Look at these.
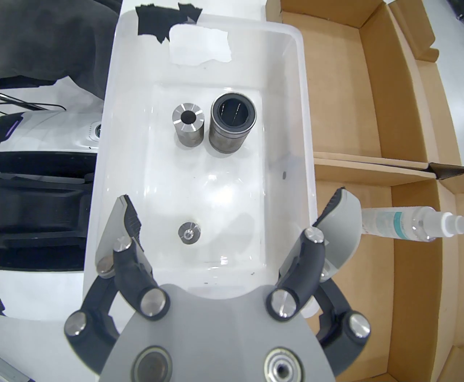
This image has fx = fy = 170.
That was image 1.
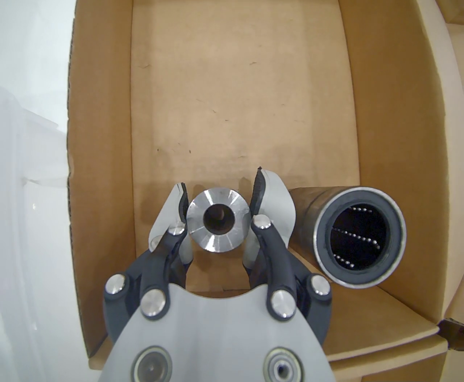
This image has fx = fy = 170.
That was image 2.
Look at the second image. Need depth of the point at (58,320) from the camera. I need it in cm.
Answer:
Its depth is about 7.4 cm.
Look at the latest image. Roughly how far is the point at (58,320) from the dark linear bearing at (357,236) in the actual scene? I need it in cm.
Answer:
Around 16.4 cm.
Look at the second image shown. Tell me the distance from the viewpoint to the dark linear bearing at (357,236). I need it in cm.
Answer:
That's 9.9 cm.
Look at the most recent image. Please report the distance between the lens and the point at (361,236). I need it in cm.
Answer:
That's 9.7 cm.
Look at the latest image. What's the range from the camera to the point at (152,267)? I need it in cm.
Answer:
7.0 cm, roughly.
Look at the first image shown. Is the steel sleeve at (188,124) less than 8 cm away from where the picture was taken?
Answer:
no
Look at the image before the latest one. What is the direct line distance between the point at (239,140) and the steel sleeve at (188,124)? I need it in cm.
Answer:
Best guess: 6.3 cm.
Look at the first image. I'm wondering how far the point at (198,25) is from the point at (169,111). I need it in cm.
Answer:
Straight line: 11.4 cm.
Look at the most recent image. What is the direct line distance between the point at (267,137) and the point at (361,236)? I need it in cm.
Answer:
Close to 9.9 cm.
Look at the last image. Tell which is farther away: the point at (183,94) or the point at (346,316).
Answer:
I'd go with the point at (183,94).
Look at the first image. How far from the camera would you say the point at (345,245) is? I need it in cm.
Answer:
8.5 cm.
